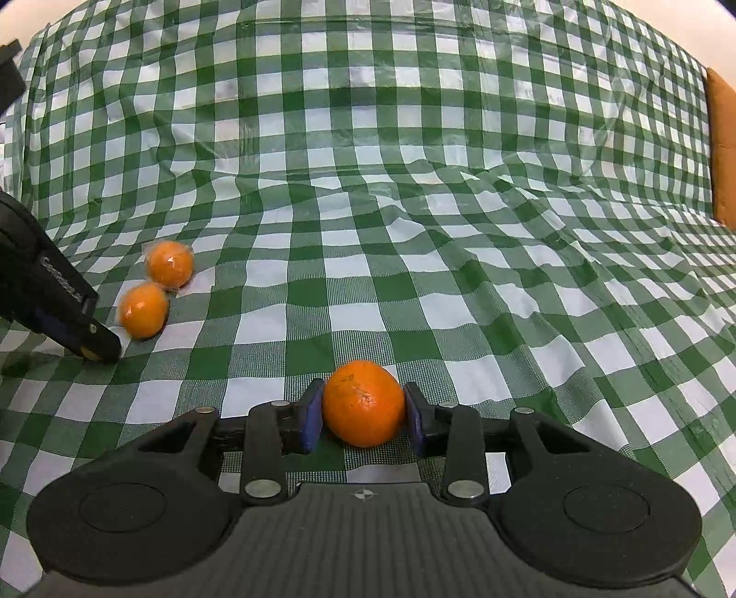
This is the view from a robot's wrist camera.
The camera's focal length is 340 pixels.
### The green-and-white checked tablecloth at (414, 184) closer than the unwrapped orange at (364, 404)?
nope

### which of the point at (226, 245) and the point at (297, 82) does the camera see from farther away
the point at (297, 82)

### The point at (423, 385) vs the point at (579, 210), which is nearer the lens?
the point at (423, 385)

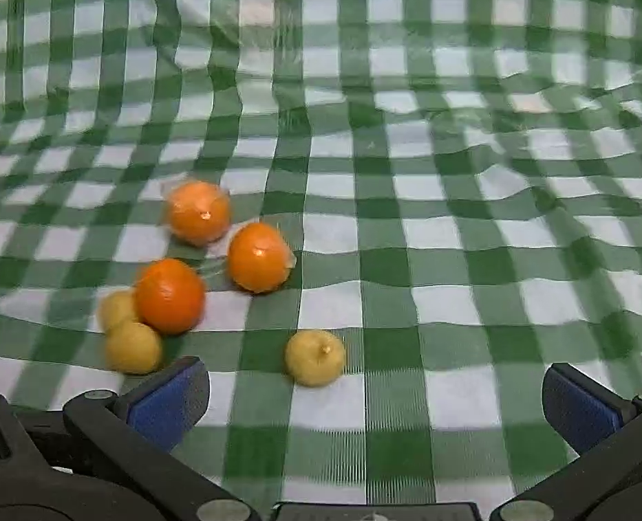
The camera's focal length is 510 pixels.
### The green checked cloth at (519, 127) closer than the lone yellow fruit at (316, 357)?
nope

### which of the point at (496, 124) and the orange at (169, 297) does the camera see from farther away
the point at (496, 124)

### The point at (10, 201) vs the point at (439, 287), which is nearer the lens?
the point at (439, 287)

